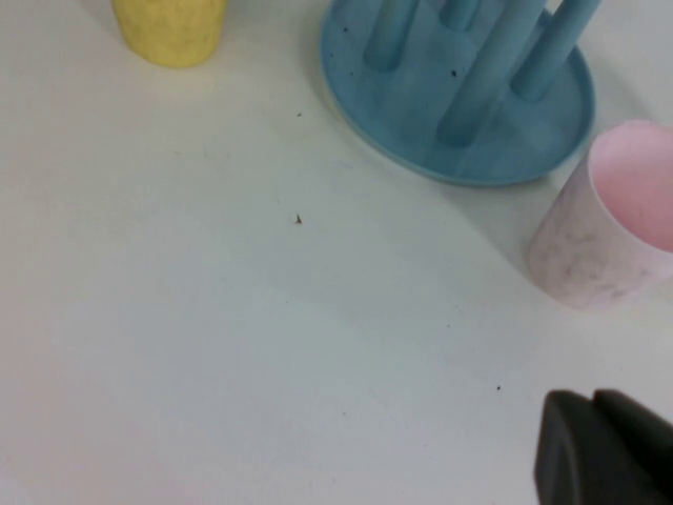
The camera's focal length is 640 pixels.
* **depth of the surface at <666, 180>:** 34.0 cm
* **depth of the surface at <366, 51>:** 41.5 cm
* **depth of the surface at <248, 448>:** 29.9 cm
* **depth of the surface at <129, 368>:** 30.5 cm
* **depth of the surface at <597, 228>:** 29.8 cm
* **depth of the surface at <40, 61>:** 37.0 cm
